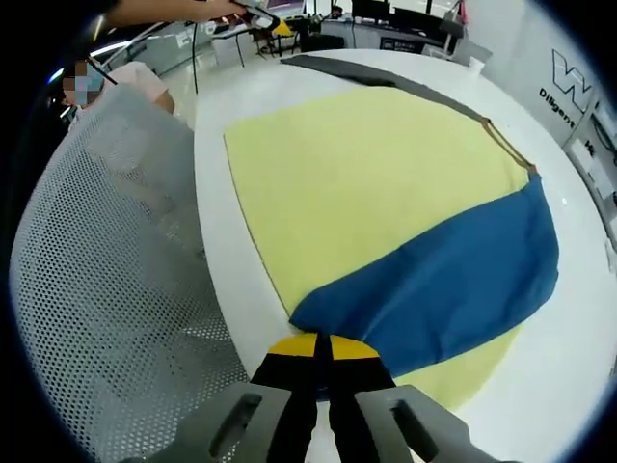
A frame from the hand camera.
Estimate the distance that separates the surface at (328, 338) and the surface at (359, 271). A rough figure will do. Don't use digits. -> Two inches.
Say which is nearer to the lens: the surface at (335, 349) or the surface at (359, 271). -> The surface at (335, 349).
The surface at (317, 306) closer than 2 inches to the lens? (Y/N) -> N.
